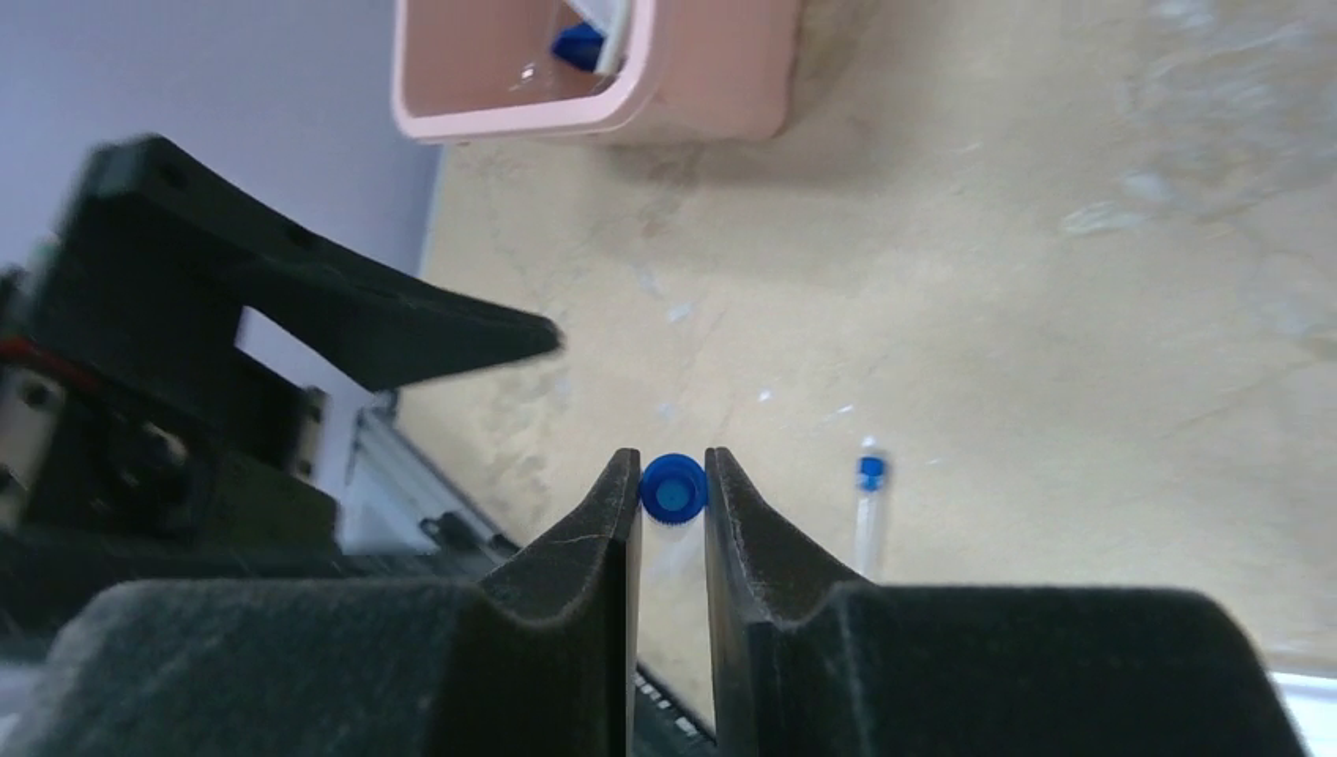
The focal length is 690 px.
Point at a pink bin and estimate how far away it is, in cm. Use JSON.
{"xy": [699, 87], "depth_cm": 31.9}
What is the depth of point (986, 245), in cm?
33.2
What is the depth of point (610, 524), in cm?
9.9
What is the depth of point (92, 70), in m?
0.492
